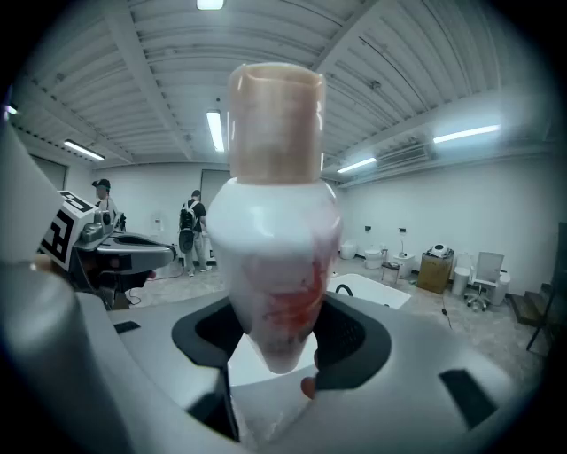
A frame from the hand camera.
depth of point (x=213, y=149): 2881 millimetres.
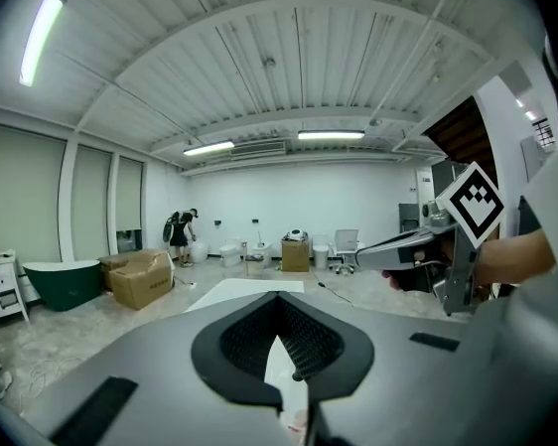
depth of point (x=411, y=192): 3304 millimetres.
